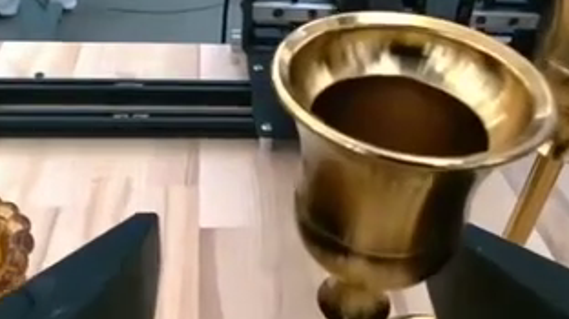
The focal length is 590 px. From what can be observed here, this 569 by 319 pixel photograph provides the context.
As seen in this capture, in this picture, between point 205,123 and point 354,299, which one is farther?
point 205,123

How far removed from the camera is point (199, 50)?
0.691 meters

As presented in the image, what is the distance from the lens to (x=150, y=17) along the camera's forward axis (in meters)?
2.632

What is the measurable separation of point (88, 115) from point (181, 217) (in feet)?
0.507

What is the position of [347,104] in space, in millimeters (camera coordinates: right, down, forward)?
(9, -8, 90)

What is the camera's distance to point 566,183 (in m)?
0.561

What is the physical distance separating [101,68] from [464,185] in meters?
0.613

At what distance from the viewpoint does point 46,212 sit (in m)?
0.464

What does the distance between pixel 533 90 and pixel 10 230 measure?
0.382ft

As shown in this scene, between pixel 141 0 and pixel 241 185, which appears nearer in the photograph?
pixel 241 185

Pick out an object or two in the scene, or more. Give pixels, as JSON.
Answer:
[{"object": "cup", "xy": [409, 146]}]

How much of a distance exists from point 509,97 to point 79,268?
6.4 cm

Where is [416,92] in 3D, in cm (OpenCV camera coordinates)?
(2.0, -1.0, 9.1)

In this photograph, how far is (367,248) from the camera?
7.8 centimetres

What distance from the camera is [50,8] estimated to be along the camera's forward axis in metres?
2.397

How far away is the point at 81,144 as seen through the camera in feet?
1.750

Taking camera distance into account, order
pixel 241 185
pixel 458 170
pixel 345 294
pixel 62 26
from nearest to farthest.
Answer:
pixel 458 170 < pixel 345 294 < pixel 241 185 < pixel 62 26

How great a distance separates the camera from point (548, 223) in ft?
1.693
